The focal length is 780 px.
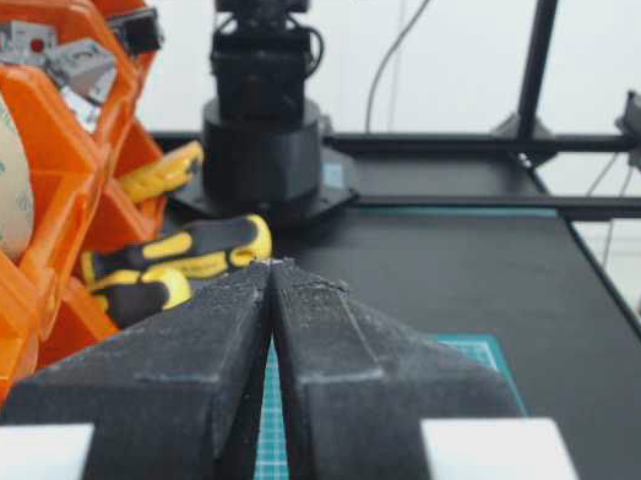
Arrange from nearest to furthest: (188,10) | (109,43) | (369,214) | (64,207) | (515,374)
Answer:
(64,207) → (109,43) → (515,374) → (369,214) → (188,10)

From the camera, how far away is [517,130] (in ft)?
3.096

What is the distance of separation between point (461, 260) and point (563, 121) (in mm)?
1398

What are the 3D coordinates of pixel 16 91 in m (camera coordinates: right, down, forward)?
(-0.114, -0.056, 0.287)

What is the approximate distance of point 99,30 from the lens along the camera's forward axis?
0.382 meters

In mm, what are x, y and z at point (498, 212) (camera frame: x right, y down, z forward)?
(184, -29, 817)

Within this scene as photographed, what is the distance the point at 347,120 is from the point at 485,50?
37.0 centimetres

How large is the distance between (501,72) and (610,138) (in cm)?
101.0

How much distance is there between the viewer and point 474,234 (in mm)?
780

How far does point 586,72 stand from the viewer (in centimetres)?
195.0

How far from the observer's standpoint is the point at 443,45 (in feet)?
6.166

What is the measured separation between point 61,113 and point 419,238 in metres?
0.511

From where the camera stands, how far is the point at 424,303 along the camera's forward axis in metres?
0.670

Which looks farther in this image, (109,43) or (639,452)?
(639,452)

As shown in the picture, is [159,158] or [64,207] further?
[159,158]

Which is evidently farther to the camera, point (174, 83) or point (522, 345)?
point (174, 83)

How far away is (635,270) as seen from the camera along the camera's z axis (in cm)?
198.6

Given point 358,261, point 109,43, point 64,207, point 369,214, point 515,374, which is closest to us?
point 64,207

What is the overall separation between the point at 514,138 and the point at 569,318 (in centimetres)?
34.4

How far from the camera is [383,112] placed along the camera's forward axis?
6.392 ft

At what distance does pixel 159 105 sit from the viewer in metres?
1.955

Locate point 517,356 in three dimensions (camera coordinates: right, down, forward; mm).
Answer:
(153, 91, 611)

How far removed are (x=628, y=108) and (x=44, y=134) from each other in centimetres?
84.3
